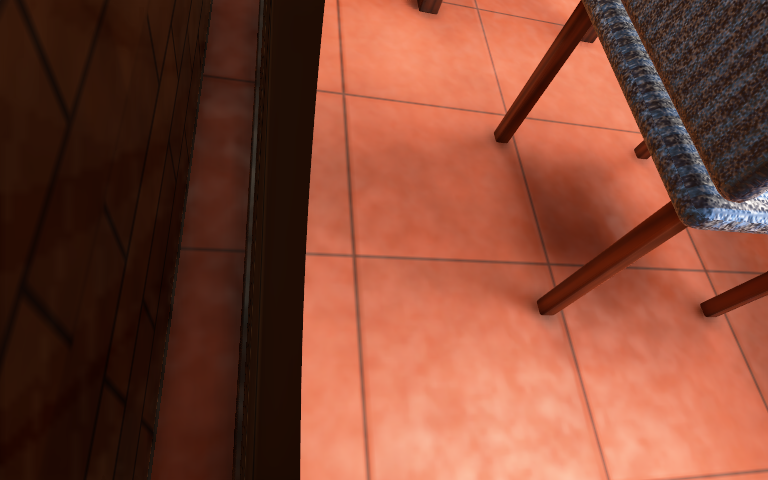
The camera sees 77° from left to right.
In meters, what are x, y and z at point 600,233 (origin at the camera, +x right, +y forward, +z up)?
(0.529, 1.193, 0.016)

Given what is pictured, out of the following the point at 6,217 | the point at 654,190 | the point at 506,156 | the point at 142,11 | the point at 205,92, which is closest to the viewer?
the point at 6,217

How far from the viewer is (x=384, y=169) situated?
1117 millimetres

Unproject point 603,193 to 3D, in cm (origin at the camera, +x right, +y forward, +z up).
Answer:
(57.0, 126.6, 12.1)

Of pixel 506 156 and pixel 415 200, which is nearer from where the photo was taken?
pixel 415 200

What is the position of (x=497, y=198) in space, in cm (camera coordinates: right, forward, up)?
(27.0, 116.2, 9.9)

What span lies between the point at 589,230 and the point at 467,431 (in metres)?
0.60

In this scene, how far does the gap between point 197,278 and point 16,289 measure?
0.61m

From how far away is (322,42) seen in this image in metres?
1.27

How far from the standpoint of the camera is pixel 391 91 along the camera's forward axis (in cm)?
125.0

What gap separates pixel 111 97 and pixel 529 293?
862mm

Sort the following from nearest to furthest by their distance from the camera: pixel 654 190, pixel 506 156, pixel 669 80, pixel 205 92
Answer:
pixel 669 80, pixel 205 92, pixel 506 156, pixel 654 190

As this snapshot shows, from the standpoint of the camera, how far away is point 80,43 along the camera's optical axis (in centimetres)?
35.9

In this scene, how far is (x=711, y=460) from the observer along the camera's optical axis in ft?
3.16

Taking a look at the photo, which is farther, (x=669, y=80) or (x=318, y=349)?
(x=318, y=349)

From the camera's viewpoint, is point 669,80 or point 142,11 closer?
point 142,11

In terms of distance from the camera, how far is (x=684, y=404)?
39.86 inches

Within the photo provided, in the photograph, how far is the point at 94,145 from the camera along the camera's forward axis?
402mm

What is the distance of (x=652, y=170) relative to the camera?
1.36 meters

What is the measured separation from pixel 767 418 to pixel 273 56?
4.424 ft

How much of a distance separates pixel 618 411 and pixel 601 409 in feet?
0.13

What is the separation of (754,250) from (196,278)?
140.0 cm

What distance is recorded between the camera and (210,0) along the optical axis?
4.052 feet
